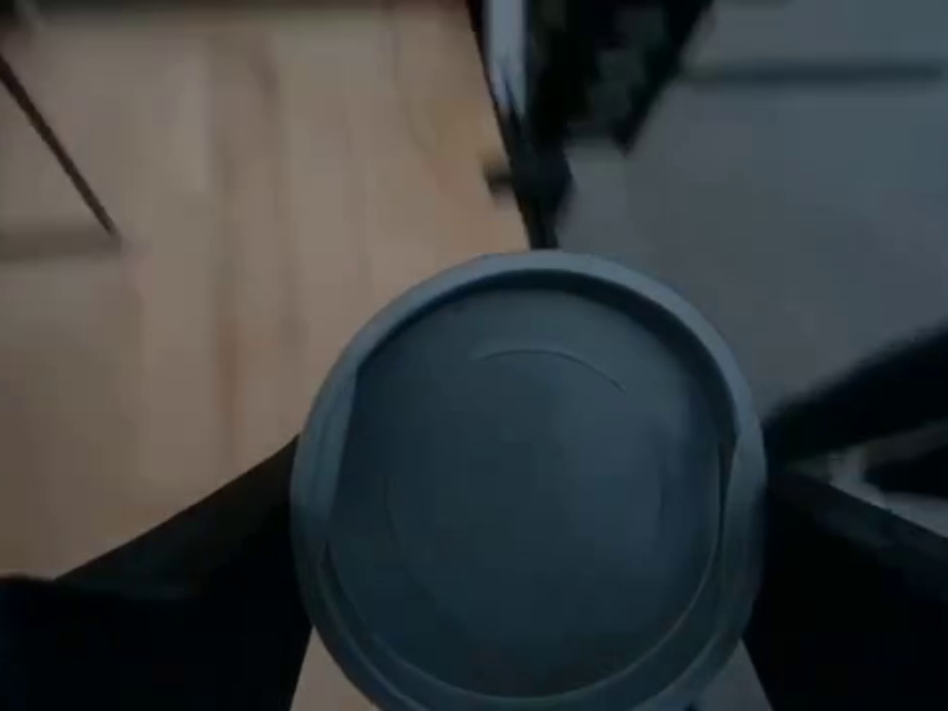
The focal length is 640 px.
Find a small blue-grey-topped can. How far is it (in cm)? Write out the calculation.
Pixel: (532, 471)
Edge pixels: (292, 482), (762, 478)
Size in pixels = sqrt((762 - 292)^2 + (482 - 478)^2) = 470 px
Physical size: about 6.3 cm
Depth = focal length * physical size / size in pixels = 640 * 6.3 / 470 = 8.6 cm
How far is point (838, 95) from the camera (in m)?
1.62
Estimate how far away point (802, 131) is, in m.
1.55
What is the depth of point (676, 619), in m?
0.09
